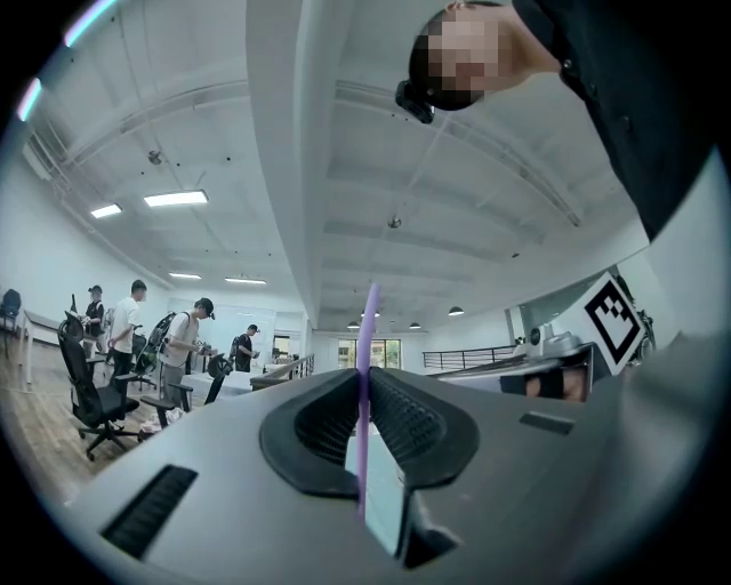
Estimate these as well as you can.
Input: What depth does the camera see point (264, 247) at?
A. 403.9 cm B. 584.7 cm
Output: A
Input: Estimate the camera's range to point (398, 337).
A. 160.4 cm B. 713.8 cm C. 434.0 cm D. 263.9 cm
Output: B
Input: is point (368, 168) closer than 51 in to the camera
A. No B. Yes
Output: A
